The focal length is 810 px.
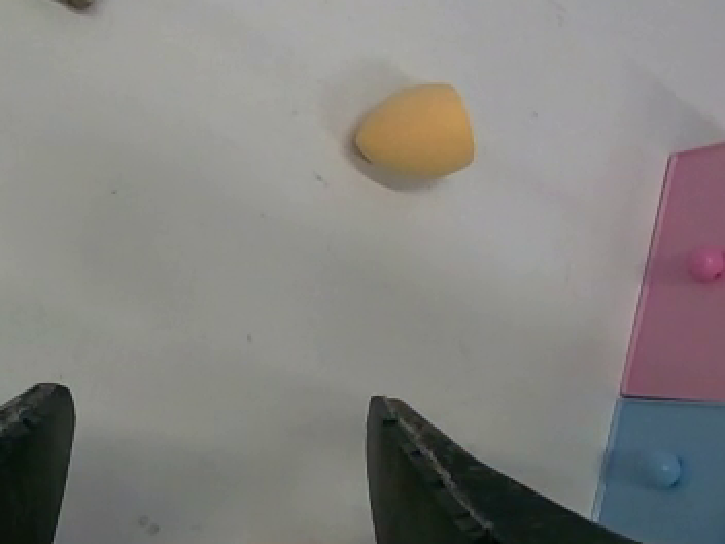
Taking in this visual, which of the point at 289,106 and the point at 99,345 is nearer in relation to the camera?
the point at 99,345

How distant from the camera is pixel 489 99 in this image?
1.375 ft

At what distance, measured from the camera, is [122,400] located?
0.956 feet

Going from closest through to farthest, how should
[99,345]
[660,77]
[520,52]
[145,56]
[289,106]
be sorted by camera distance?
[99,345]
[145,56]
[289,106]
[520,52]
[660,77]

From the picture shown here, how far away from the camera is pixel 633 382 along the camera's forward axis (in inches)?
18.14

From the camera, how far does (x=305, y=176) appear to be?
1.144 feet

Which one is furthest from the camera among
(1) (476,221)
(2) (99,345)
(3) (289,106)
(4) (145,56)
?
(1) (476,221)

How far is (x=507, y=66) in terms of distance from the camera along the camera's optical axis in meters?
0.429

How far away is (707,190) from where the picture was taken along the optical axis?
47.7cm

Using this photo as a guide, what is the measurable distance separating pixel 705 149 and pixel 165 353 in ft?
1.116

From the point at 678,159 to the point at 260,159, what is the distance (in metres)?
0.280

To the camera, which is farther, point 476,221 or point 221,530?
point 476,221

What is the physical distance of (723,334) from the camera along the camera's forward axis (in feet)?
1.419

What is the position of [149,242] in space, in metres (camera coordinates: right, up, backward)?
(-0.082, 0.012, -0.303)

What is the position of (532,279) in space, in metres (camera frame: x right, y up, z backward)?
(0.085, -0.004, -0.429)

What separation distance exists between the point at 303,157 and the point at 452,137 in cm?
6.2

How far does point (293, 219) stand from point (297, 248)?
0.012m

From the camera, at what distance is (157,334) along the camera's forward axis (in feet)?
0.991

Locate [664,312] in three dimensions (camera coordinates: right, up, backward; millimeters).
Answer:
(162, -23, -465)

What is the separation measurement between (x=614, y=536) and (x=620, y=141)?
0.422m

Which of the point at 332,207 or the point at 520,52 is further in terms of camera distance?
the point at 520,52

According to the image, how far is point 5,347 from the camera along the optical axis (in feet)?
0.876

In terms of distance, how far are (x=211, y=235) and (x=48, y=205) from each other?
0.066 meters
